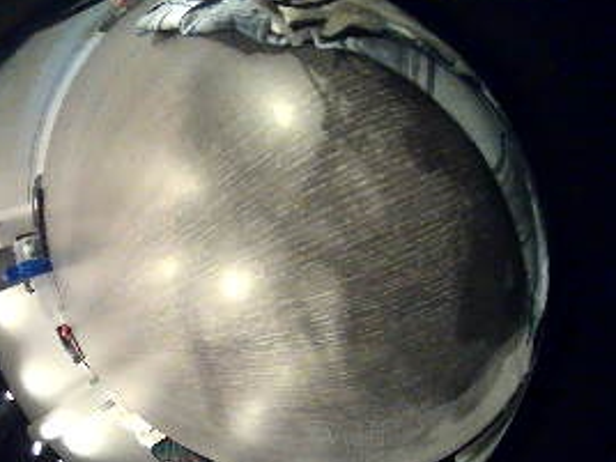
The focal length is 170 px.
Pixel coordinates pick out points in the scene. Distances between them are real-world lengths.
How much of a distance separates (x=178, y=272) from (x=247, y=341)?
0.05 metres

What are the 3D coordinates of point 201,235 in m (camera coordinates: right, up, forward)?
(-0.043, 0.000, 0.062)

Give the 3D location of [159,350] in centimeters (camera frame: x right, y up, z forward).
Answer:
(-10.1, -8.5, 7.1)

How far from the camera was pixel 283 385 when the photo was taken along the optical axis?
6.2cm

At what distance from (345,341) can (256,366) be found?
4.4cm

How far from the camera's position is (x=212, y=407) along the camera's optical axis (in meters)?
0.07

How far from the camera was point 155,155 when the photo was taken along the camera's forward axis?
63mm

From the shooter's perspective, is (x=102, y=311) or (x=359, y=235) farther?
(x=102, y=311)

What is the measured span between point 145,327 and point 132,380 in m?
0.17

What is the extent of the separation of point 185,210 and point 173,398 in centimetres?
17.9

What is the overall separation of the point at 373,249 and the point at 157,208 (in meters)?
0.10

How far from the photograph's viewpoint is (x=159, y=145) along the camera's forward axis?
0.06m

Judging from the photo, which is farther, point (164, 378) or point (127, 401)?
point (127, 401)

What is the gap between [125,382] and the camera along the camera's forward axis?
0.304 feet

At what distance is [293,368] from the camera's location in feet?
0.20

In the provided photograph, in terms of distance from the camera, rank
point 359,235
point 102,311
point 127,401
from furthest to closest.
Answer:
point 127,401 > point 102,311 > point 359,235

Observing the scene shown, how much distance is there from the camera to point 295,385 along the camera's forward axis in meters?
0.06

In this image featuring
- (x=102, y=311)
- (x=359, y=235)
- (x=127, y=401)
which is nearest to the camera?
(x=359, y=235)

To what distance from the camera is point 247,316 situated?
62 mm

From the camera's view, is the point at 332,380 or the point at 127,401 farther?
the point at 127,401

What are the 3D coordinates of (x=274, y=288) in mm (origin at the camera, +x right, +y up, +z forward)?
(-11, -21, 60)

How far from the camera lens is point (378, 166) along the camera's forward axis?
55 millimetres

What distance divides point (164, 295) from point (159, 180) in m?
0.06
